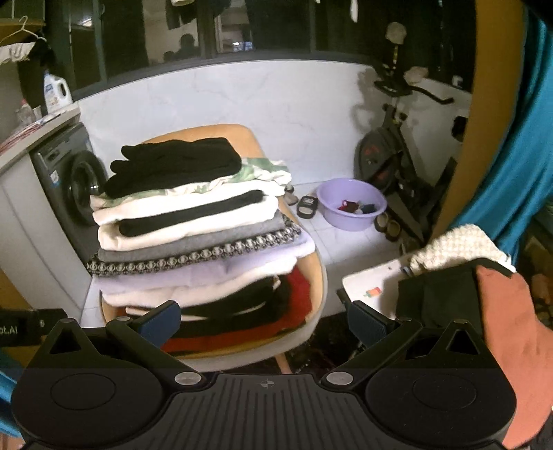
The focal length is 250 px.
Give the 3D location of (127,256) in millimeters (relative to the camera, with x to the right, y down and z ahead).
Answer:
(-286, 36, 490)

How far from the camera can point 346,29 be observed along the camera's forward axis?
1401mm

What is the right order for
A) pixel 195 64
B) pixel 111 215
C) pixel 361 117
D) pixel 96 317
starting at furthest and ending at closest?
pixel 361 117 > pixel 195 64 > pixel 96 317 > pixel 111 215

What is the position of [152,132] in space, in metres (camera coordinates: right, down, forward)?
(-0.769, -0.730, 1.564)

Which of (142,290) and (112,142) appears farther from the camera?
(112,142)

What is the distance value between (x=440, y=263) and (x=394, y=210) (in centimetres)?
118.9

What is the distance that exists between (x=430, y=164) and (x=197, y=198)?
181.3 centimetres

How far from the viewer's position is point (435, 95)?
4.234 feet

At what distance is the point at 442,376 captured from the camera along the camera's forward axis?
1.89 inches

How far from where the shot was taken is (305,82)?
1.551 metres

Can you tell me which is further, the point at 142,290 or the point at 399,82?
the point at 399,82

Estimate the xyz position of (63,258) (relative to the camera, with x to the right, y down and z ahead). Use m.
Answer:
(-1.094, 0.105, 1.104)

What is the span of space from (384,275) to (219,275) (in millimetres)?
440

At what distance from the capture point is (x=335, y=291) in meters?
1.264

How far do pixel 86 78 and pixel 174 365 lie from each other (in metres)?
2.116

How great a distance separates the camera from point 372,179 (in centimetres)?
172.9

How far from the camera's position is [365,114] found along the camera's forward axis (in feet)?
5.785

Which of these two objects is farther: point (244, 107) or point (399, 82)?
point (244, 107)

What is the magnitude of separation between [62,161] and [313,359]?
1.641 m

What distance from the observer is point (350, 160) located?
201.3cm

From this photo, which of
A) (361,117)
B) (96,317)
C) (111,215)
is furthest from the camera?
(361,117)

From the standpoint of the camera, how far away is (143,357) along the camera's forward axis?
6.4cm

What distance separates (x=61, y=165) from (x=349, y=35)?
83.62 inches
